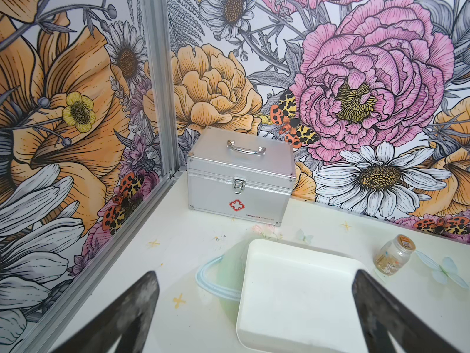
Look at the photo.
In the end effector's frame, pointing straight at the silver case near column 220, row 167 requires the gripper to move down.
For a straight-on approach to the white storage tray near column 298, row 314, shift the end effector 7.8 cm to the right and 31.8 cm down.
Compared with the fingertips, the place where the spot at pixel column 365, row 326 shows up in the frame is lower.
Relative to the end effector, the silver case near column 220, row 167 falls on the left.
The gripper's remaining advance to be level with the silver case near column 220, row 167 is 34.3 cm.
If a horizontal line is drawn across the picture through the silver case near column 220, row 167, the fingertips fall below it.
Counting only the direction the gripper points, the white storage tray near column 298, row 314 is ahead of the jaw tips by 16.3 cm.
